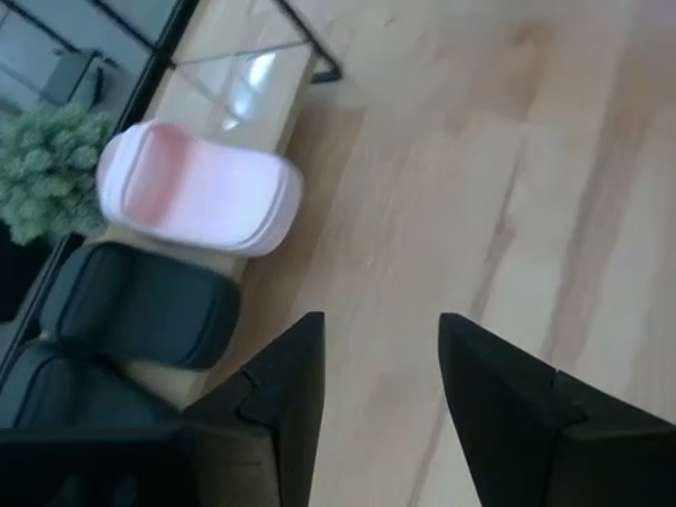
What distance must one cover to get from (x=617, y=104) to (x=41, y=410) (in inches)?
17.94

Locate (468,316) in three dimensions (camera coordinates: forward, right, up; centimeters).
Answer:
(29.7, 8.5, -4.1)

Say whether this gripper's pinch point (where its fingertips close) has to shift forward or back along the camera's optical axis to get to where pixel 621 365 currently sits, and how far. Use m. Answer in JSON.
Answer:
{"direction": "forward", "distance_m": 0.135}

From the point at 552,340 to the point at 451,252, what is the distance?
0.088 m

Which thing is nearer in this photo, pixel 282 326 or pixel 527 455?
pixel 527 455

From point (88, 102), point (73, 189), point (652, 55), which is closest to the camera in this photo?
point (652, 55)

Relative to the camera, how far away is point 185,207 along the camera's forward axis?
0.362m

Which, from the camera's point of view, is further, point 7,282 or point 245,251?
point 7,282

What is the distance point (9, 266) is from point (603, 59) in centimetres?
262.7

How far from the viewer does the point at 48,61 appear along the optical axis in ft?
9.349

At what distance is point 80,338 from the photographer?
1.120 ft

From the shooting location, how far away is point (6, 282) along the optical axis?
2235 mm

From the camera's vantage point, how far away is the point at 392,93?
1.302 feet

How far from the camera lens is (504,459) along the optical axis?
73mm

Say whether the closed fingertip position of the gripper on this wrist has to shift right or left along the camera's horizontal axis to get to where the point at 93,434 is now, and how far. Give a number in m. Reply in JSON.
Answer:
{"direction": "left", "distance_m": 0.031}

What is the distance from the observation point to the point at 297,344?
3.40 inches

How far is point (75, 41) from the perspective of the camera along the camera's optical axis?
9.537 ft

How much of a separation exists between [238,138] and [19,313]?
247.0 cm

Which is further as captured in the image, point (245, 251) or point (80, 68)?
point (80, 68)

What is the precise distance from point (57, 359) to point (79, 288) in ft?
0.181

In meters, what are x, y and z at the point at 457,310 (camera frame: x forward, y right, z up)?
(0.303, 0.079, -0.038)

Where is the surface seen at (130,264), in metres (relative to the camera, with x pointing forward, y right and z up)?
(0.363, -0.165, -0.008)

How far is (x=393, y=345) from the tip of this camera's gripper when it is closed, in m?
0.213

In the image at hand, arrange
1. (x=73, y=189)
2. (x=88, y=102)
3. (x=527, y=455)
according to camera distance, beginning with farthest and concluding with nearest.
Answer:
(x=88, y=102) > (x=73, y=189) > (x=527, y=455)

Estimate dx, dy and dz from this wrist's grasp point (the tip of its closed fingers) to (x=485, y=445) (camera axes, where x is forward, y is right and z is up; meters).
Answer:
(-0.029, 0.015, -0.014)

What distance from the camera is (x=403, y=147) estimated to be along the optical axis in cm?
37.1

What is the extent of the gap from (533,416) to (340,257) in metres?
0.303
